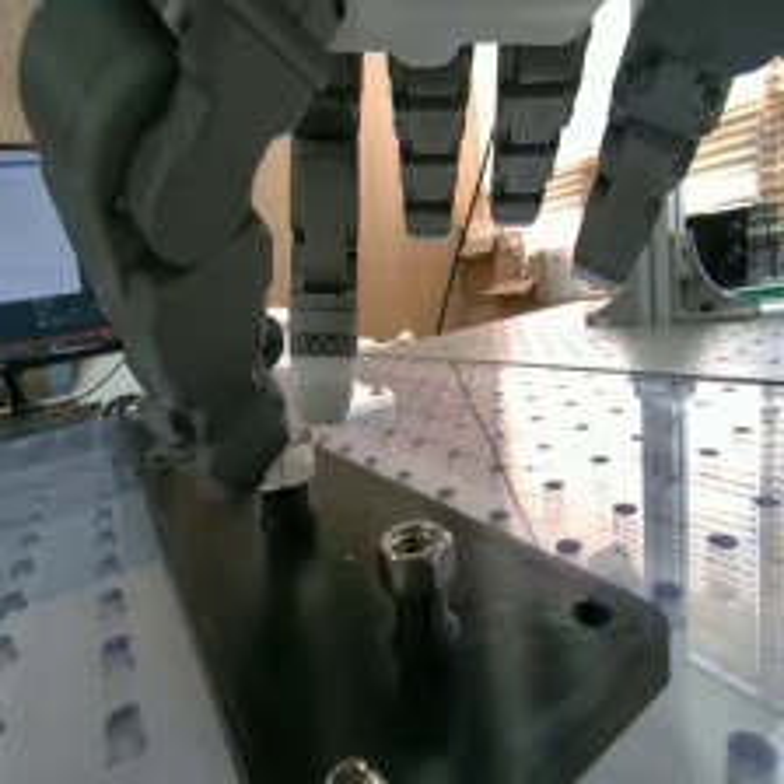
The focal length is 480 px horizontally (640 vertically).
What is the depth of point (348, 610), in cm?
9.9
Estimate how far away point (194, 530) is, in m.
0.146
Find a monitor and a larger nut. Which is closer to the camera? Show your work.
Monitor: pixel (50, 313), depth ≈ 90.2 cm
Larger nut: pixel (418, 558), depth ≈ 8.0 cm
Depths: 8.0 < 90.2
Closer to the camera: larger nut
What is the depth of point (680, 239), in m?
0.425
